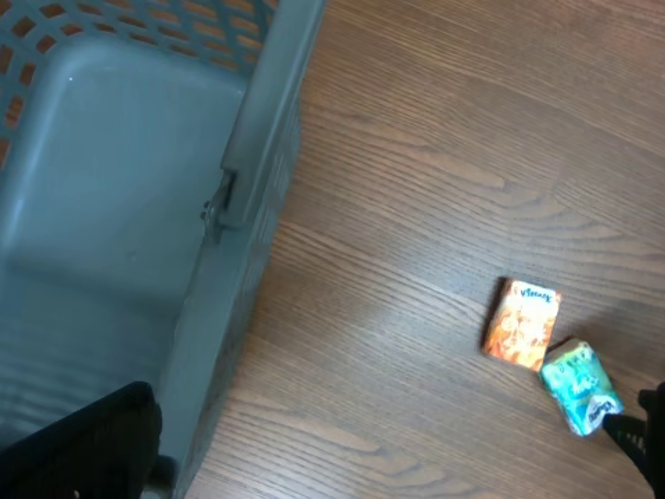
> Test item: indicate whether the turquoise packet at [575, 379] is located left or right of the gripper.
right
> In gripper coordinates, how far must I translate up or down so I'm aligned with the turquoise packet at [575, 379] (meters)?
0.214 meters down
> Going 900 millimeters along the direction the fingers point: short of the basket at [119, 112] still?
no
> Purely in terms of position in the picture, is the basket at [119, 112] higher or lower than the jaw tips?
higher
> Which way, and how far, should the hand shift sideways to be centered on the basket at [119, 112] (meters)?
0.239 meters to the left
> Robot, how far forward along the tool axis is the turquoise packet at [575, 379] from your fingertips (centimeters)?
around 24.7 centimeters
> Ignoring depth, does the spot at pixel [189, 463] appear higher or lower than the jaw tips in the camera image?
lower
